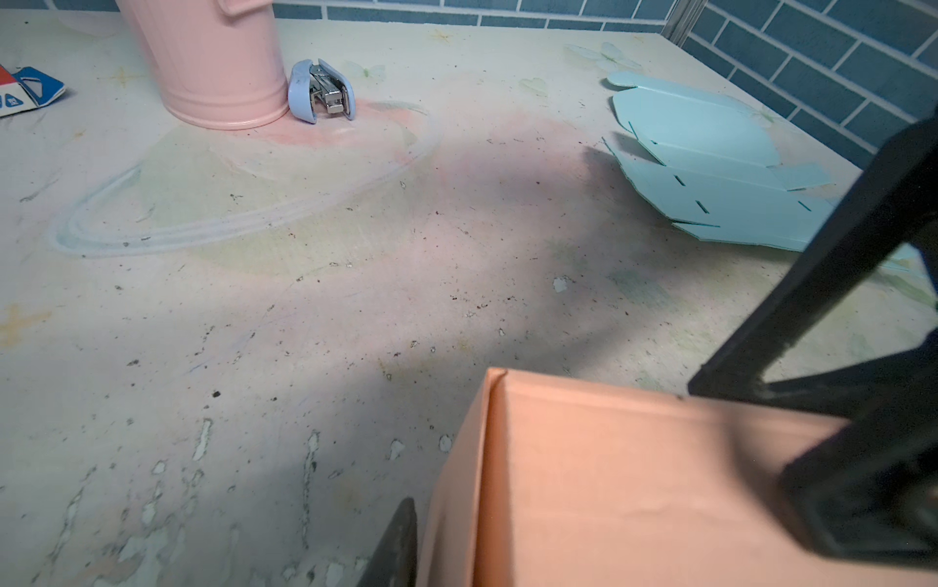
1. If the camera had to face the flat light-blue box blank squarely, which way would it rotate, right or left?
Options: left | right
right
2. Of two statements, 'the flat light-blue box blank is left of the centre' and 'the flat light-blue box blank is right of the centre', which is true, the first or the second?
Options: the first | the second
the second
